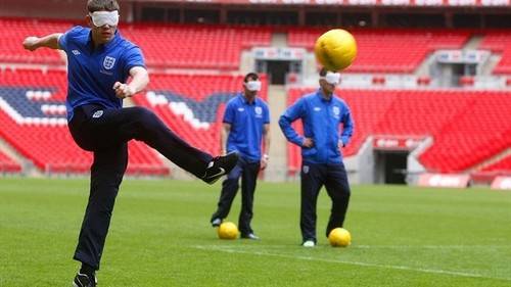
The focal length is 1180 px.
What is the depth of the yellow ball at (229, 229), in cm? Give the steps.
Opposite edges: (217, 231), (238, 231)
True size ~ 31.5 cm
Size in pixels = 238 - 217 = 21 px
Distance from the camera = focal length * true size / size in pixels = 1180 * 31.5 / 21 = 1770.0 cm
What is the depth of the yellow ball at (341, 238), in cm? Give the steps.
Opposite edges: (327, 237), (351, 238)
True size ~ 32.1 cm
Size in pixels = sqrt((351 - 327)**2 + (238 - 237)**2) = 24 px
Distance from the camera = focal length * true size / size in pixels = 1180 * 32.1 / 24 = 1578.2 cm
